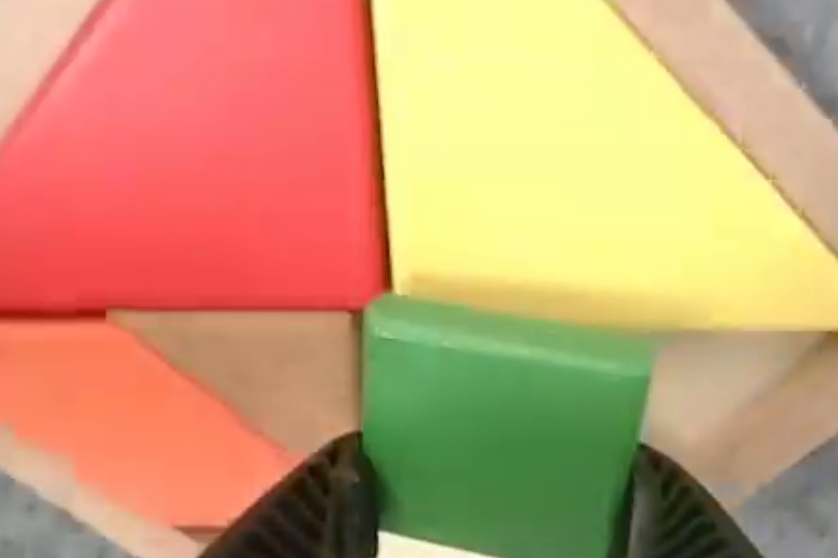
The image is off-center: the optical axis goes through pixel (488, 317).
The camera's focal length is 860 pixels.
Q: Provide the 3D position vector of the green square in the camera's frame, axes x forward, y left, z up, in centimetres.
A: [11.4, -0.1, -1.5]
